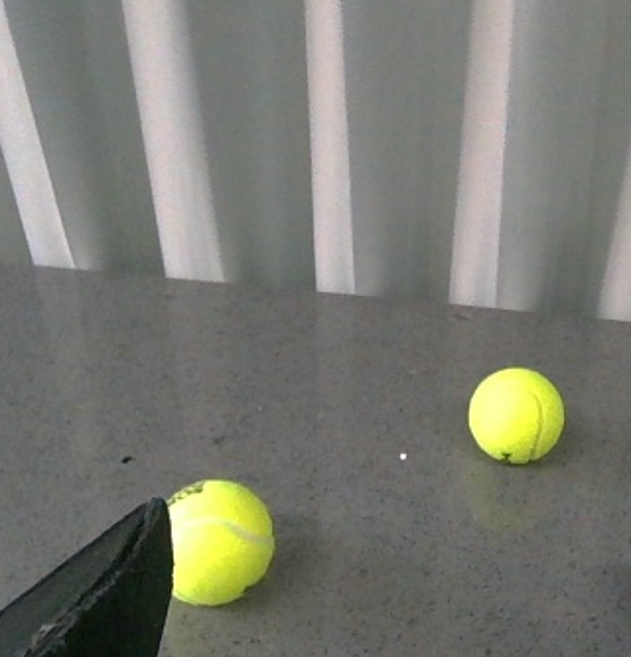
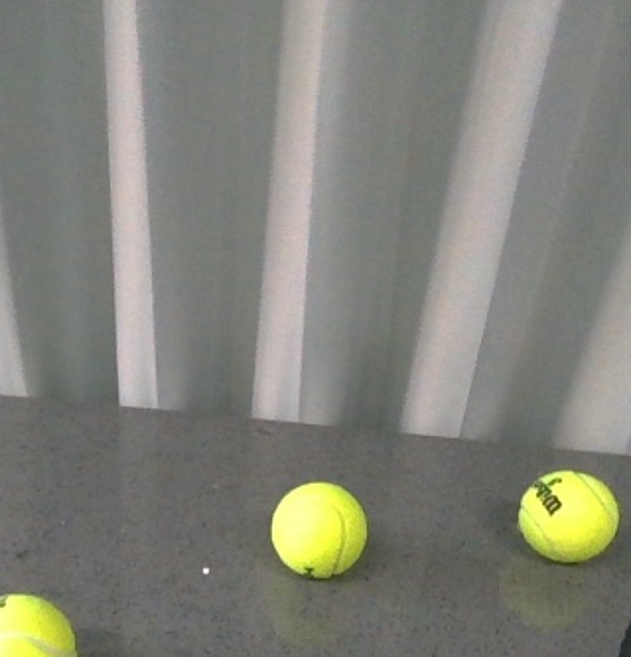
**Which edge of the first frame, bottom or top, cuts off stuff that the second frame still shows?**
top

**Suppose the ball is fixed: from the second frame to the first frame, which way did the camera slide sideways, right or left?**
left

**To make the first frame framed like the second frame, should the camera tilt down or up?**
up

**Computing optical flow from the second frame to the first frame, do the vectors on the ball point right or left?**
right

